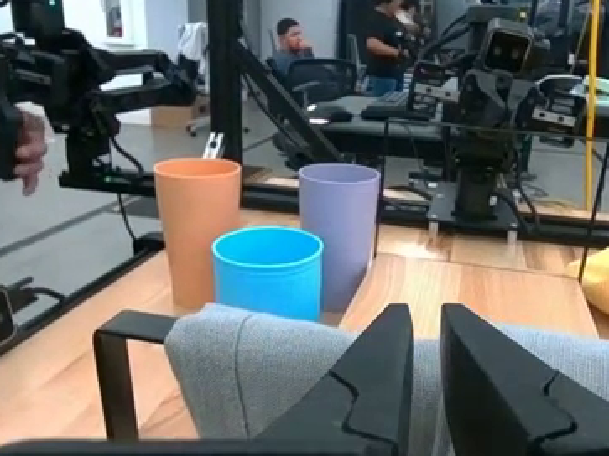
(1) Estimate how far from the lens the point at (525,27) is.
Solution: 55.7 cm
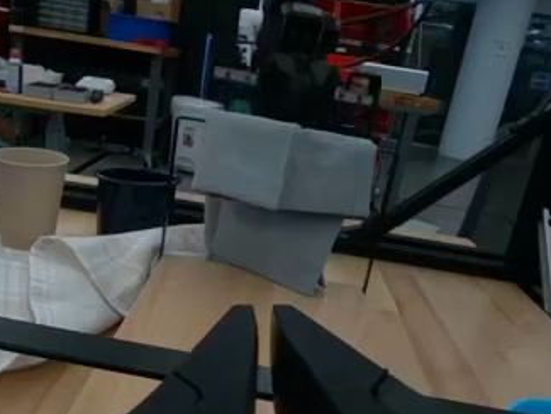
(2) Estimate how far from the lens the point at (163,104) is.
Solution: 538.8 cm
